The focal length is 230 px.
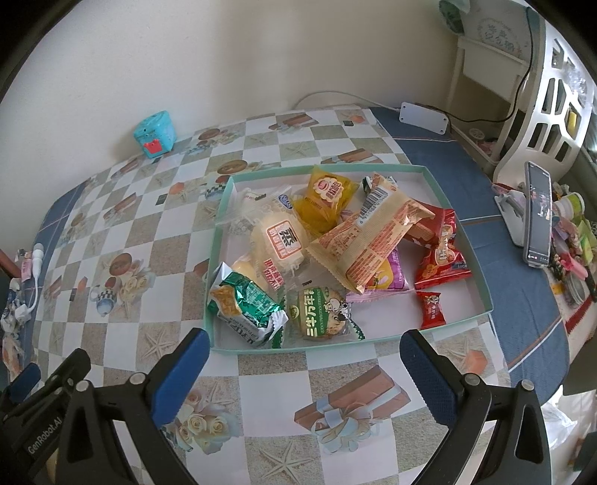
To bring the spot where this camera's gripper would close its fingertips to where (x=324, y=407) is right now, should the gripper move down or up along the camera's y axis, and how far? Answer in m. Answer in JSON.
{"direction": "down", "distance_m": 0.092}

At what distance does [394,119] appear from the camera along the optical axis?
1.432ft

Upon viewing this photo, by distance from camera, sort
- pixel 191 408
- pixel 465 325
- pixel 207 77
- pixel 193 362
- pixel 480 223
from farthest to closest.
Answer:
pixel 207 77
pixel 480 223
pixel 465 325
pixel 191 408
pixel 193 362

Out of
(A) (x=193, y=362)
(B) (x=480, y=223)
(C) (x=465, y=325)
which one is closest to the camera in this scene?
(A) (x=193, y=362)

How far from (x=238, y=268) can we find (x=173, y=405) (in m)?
0.15

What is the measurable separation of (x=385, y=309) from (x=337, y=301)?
0.06m

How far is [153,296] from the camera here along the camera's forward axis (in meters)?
0.24

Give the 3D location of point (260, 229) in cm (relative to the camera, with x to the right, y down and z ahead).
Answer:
(-3.7, -3.0, 20.0)

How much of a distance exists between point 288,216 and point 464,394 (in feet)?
0.62

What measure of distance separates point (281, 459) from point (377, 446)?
0.09 metres

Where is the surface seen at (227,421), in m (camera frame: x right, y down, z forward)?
(-0.070, 0.148, 0.170)

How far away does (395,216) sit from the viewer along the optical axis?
6.56 inches

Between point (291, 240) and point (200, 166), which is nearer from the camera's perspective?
point (291, 240)

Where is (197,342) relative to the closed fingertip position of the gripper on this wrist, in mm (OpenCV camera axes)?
(-46, -3, -42)

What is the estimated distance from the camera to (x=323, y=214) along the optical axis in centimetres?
23.3

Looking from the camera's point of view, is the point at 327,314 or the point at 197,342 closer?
the point at 197,342

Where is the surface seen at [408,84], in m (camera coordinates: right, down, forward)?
(0.270, -0.455, 0.407)

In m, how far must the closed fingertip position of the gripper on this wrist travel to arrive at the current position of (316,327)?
0.07

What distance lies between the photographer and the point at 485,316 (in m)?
0.20

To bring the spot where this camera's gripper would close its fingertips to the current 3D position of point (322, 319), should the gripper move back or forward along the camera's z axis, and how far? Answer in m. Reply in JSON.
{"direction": "forward", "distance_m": 0.068}

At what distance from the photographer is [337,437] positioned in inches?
6.17

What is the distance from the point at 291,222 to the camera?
208 mm

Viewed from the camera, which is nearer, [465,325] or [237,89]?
[465,325]

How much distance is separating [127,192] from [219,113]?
0.28 metres

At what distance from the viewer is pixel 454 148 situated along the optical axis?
379 mm

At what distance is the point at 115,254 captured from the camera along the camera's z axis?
10.95 inches

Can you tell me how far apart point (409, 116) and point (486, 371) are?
524 millimetres
